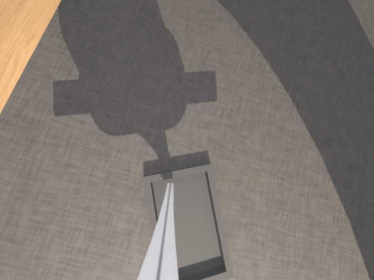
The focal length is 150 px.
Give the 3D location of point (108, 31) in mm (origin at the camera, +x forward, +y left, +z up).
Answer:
(159, 81, 113)

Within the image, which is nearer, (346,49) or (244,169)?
(244,169)

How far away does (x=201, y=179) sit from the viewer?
0.491 ft

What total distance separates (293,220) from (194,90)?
173 millimetres

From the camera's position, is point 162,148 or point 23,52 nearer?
point 162,148

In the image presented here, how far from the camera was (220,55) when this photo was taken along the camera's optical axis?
0.176 meters

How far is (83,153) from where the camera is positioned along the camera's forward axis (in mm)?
139

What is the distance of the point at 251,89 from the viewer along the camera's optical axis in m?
0.177

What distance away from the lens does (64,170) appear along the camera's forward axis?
13.5 centimetres

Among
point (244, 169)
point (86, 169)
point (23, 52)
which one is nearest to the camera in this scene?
point (86, 169)

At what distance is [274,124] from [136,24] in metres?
0.188

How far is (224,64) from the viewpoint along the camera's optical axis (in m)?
0.176

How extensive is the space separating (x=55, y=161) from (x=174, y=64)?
0.484 feet

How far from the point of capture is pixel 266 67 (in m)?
0.184

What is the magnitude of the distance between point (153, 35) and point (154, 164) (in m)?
0.139

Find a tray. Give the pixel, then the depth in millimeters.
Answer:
(193, 223), 143 millimeters

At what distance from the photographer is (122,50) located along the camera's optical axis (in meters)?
0.159

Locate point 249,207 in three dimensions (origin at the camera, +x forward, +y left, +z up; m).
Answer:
(0.157, -0.063, -0.069)
